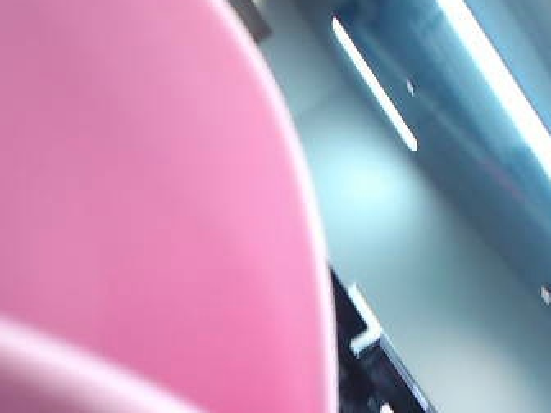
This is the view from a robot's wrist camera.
### How far away does the surface at column 361, row 245 sit from the point where this was shot? Tell me briefly.
The surface at column 361, row 245 sits about 5.19 meters away.

### Depth estimate for the surface at column 450, row 305, please. Tell me briefly.
Estimated at 4.96 meters.

### Depth to the surface at column 359, row 241, please. Tell me briefly.
It's roughly 5.20 meters from the lens.

### Can you tell how far the surface at column 500, row 282 is from the camera? Tell me briefly.
That's 4.98 meters.

